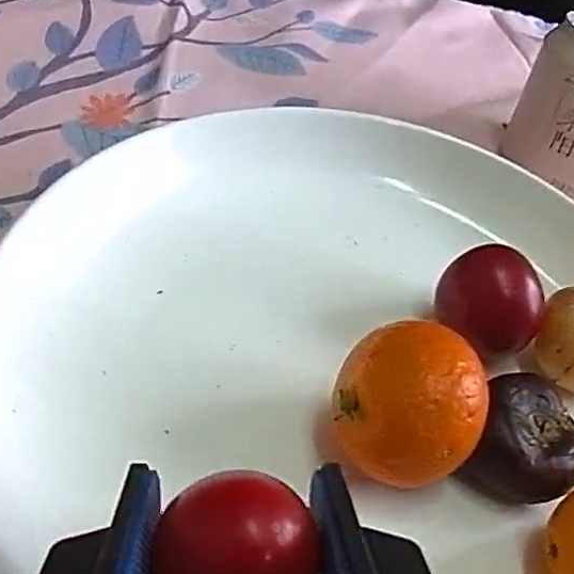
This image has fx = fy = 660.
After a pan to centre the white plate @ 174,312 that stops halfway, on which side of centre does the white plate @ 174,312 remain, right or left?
left
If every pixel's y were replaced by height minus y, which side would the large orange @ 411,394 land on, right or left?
right
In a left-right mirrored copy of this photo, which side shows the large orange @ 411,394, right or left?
left
